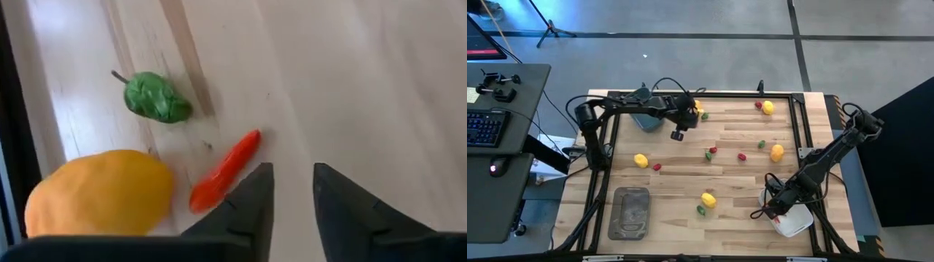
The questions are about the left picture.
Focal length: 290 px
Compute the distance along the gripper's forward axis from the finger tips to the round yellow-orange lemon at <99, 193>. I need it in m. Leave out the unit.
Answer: 0.015
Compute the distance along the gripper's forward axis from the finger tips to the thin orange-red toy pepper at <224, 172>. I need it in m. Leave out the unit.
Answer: 0.042
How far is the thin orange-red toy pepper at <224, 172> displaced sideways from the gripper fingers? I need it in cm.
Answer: 3.5 to the left
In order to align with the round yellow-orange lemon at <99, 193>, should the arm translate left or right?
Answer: left
